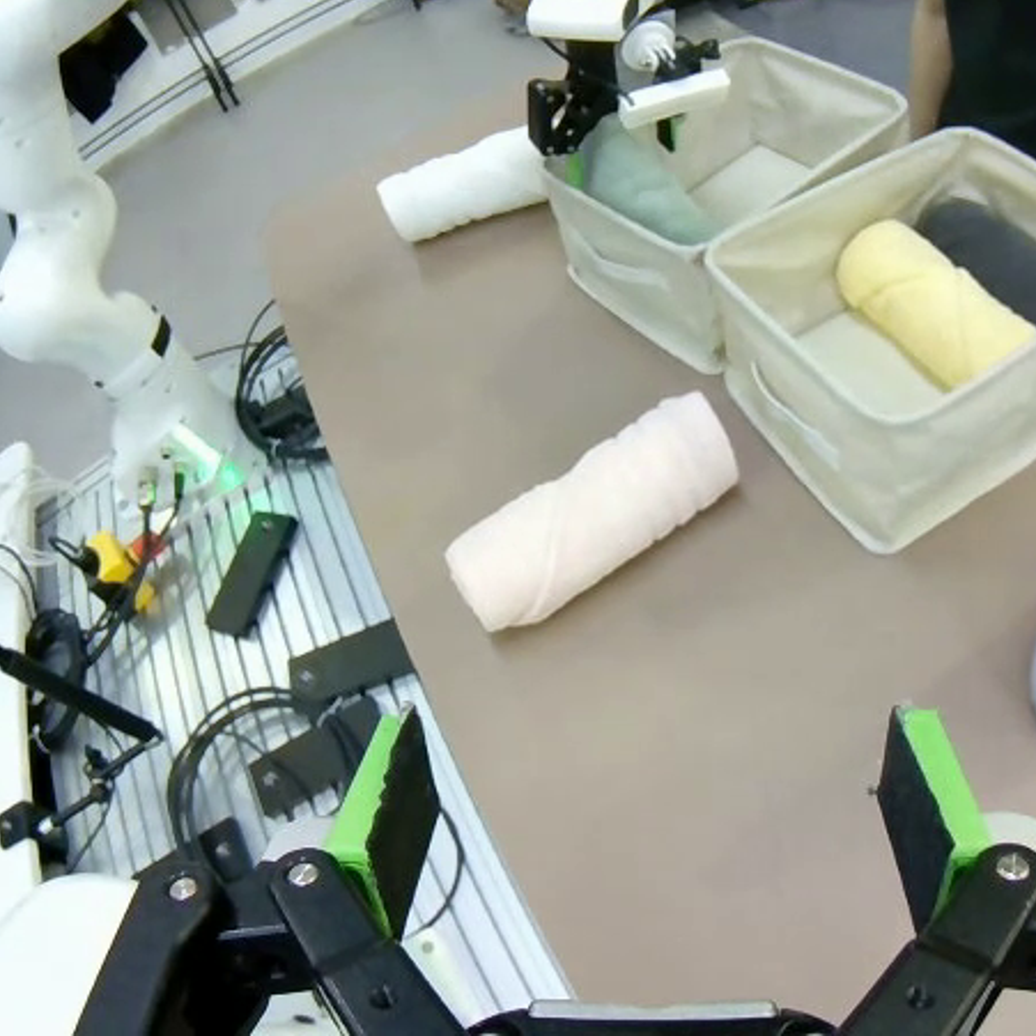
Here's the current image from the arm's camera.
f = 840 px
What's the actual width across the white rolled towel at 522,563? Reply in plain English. My estimate is 7.4 cm.
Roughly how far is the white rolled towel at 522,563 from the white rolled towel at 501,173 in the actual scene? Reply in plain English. They're about 48.2 cm apart.
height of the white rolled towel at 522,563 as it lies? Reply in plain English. I'd say 7.5 cm.
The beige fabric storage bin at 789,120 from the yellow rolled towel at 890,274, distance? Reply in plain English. Just about 27.1 cm.
